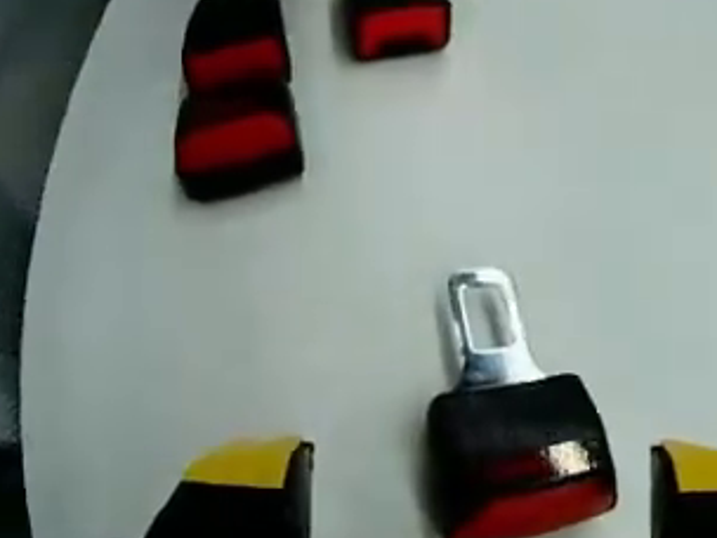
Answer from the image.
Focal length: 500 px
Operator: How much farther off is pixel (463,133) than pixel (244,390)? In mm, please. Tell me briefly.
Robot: Approximately 48 millimeters.
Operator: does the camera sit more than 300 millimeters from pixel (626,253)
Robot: No.
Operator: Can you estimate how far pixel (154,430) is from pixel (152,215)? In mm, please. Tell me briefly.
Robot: Just about 90 millimeters.
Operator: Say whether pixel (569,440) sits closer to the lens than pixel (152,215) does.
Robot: Yes.
